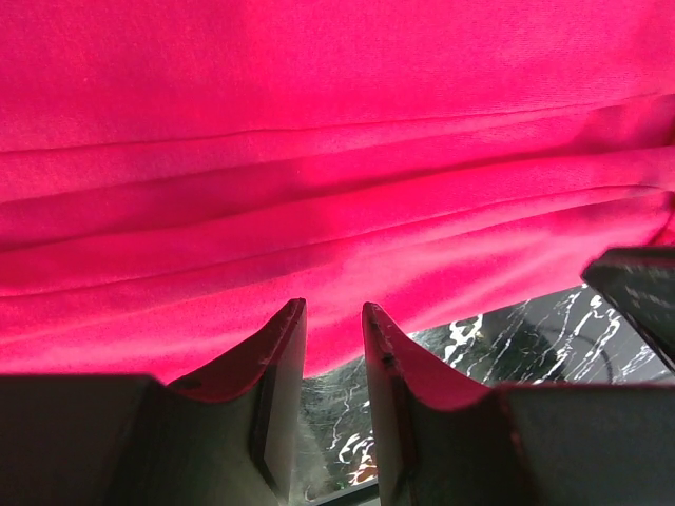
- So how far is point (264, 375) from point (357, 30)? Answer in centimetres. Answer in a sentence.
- It comes to 10 cm.
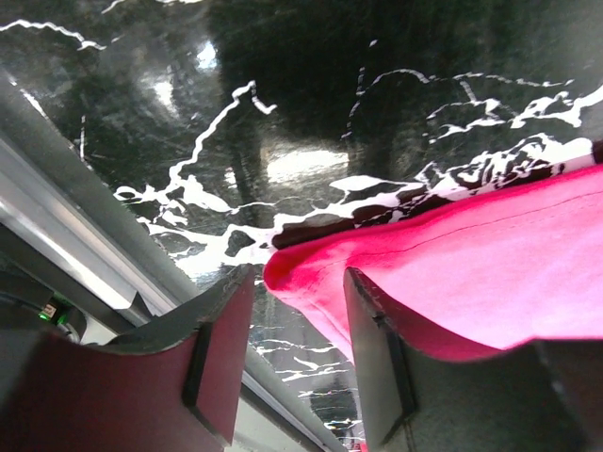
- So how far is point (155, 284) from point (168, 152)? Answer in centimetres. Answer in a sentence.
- It comes to 11 cm.
